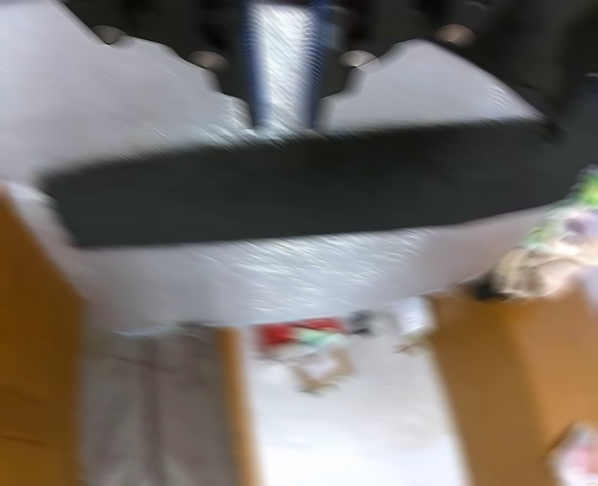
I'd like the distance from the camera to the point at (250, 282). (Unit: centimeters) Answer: 47.3cm.
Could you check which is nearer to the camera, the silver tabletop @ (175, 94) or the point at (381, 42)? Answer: The point at (381, 42).
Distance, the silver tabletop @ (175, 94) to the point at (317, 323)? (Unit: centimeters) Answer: 109.2cm.
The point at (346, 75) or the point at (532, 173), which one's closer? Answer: The point at (346, 75).
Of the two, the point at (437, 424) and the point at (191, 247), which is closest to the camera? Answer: The point at (191, 247).
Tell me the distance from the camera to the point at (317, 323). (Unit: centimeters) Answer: 120.3cm.
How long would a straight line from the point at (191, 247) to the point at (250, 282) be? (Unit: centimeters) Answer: 12.7cm.
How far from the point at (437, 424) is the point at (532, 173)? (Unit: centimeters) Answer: 140.0cm.
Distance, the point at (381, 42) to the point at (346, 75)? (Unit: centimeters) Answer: 2.3cm.
